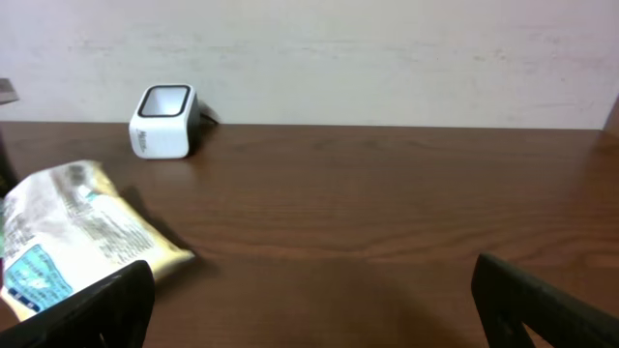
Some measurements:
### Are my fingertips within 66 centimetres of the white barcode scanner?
Yep.

